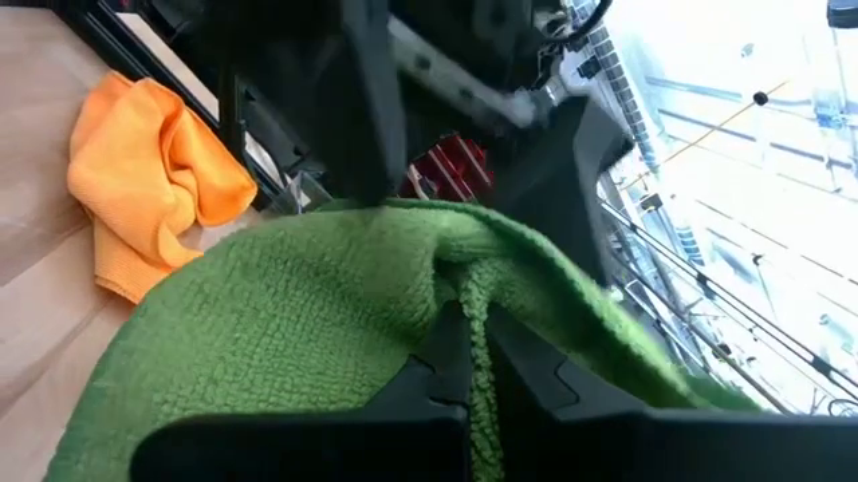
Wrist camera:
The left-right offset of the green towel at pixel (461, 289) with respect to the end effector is 0.4 cm left.
